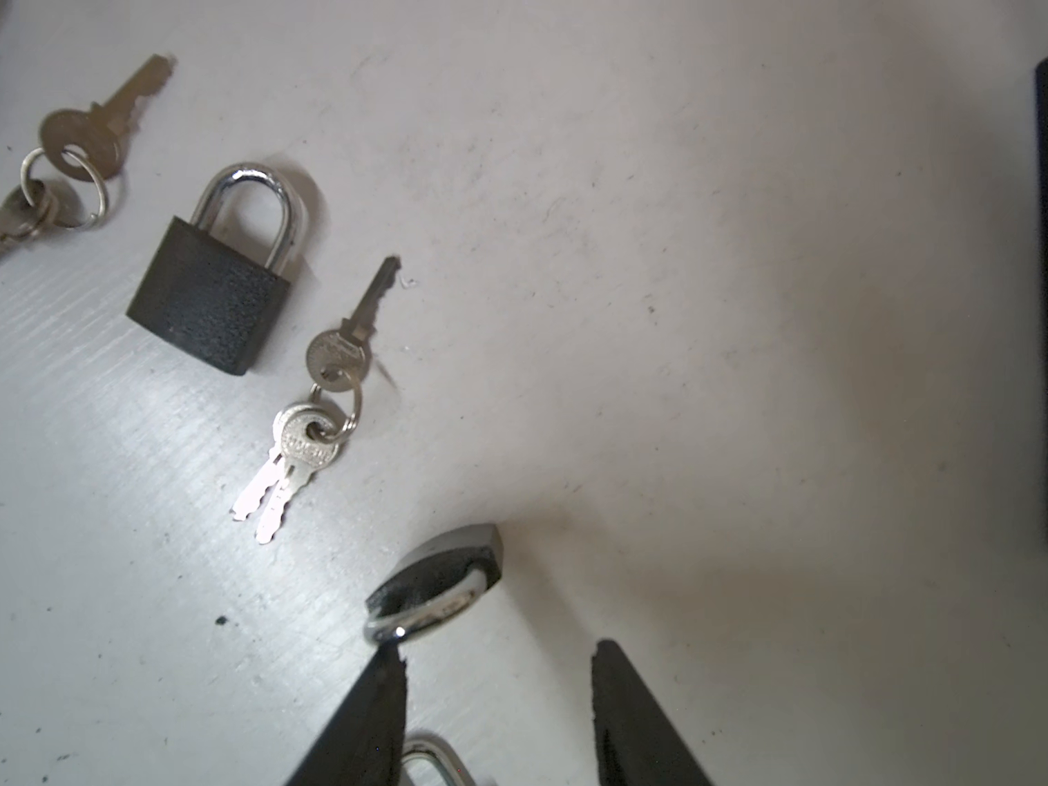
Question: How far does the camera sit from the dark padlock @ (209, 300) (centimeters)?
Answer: 12.1 centimeters

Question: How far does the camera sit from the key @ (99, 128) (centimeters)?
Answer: 12.7 centimeters

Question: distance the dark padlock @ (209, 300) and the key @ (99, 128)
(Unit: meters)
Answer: 0.057 meters

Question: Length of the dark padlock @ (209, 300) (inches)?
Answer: 2.0 inches

